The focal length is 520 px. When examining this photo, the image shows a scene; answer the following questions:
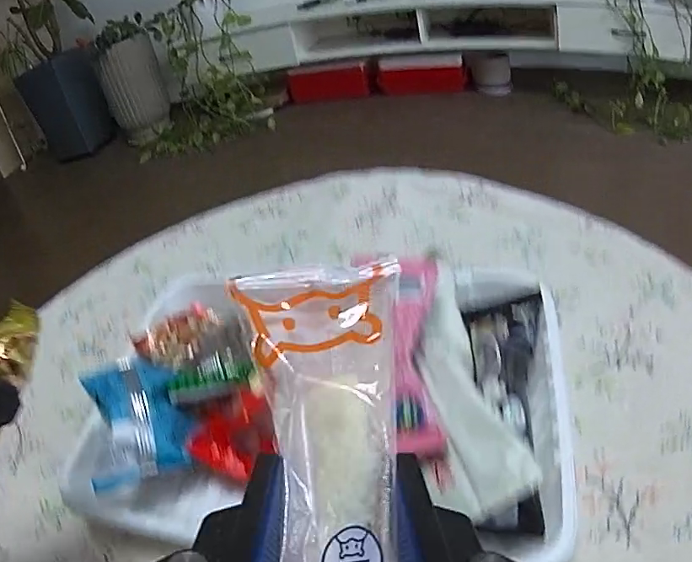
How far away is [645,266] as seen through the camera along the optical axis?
353mm

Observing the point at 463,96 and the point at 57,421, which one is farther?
the point at 463,96

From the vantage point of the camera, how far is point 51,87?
1990 millimetres

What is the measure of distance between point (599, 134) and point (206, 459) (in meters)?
1.696

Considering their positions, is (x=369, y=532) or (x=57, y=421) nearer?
(x=369, y=532)

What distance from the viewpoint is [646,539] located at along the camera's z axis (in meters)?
0.202

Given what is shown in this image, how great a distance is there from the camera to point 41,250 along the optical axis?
1.655 metres

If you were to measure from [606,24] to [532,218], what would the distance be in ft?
5.159

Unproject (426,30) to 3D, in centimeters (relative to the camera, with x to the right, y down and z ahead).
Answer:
(30.7, -95.9, 178.8)

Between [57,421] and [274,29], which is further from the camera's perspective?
[274,29]

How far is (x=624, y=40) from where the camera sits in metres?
1.502

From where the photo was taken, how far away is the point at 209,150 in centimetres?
194.8

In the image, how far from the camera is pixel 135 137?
7.172ft

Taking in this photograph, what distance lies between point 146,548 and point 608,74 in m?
2.286

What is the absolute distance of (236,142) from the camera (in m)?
1.945

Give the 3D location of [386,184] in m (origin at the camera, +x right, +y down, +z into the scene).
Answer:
(0.038, -0.091, 0.484)

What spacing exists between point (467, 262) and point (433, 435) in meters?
0.201

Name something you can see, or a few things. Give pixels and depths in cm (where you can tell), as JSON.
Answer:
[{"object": "clear cat-print packet", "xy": [333, 453]}, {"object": "blue packet", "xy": [139, 420], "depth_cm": 25.8}, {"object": "pink packet", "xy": [417, 361], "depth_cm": 23.9}]
